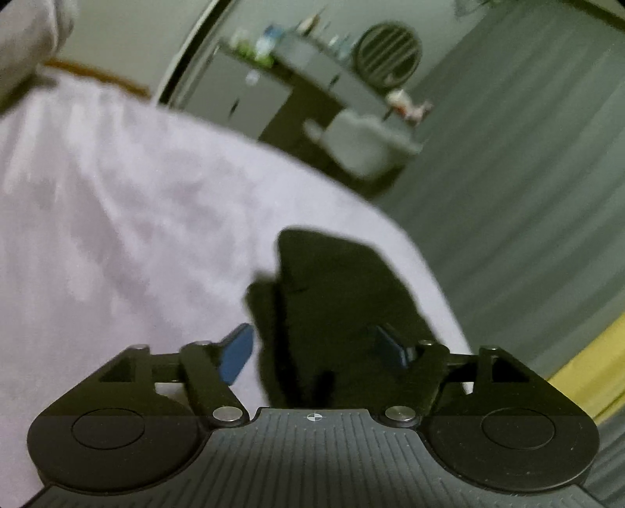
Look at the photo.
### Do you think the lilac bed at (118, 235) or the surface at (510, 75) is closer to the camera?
The lilac bed at (118, 235) is the nearer one.

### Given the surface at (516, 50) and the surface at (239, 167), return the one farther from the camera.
The surface at (516, 50) is more distant.

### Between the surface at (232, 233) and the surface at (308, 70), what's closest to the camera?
Looks like the surface at (232, 233).

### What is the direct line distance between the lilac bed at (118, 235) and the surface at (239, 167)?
It comes to 10 in.

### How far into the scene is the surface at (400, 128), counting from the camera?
About 64 in.

